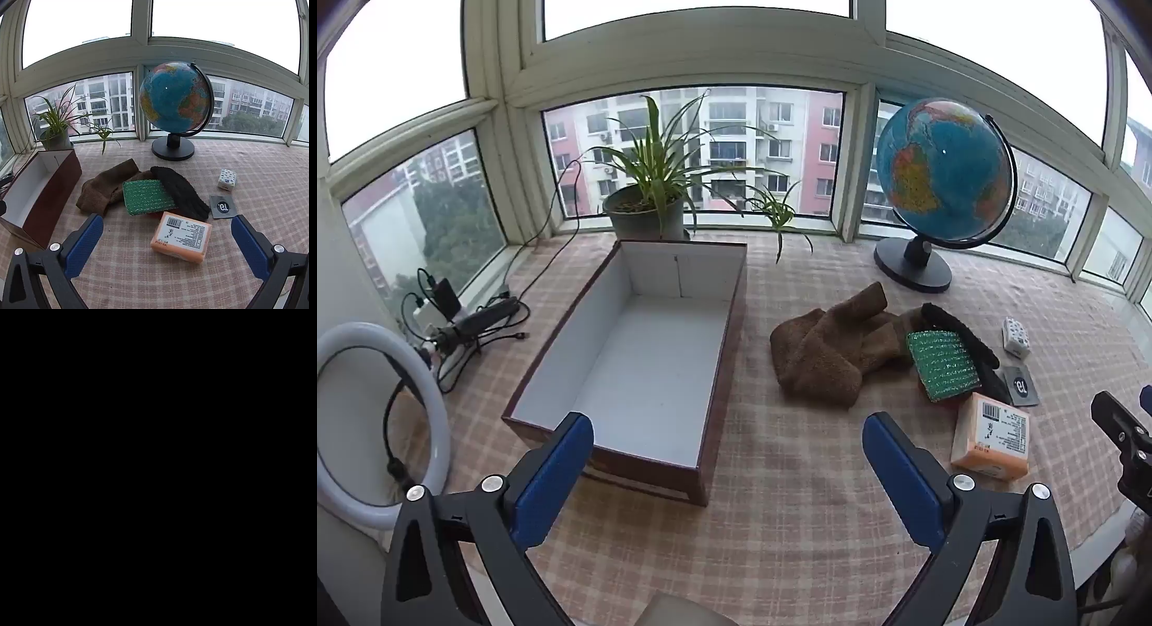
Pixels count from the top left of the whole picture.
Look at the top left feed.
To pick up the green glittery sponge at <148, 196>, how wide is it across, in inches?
About 3.9 inches, judging by the image.
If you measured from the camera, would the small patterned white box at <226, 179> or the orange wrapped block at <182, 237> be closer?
The closer one is the orange wrapped block.
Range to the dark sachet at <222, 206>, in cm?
It's roughly 38.8 centimetres from the lens.
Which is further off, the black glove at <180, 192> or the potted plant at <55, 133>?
My answer is the potted plant.
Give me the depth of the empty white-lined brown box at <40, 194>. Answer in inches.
Looks like 10.5 inches.
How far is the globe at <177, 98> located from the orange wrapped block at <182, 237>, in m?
Somewhere around 0.333 metres.
